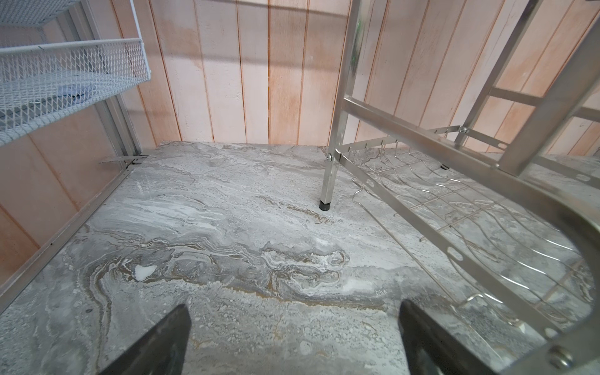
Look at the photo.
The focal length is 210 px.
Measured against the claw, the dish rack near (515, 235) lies right.
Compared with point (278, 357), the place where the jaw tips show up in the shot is higher.
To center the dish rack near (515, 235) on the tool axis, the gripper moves 31.7 centimeters right and 9.9 centimeters down.
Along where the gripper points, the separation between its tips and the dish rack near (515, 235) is 17.9 centimeters.
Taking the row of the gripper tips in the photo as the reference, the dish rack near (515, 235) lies above it.
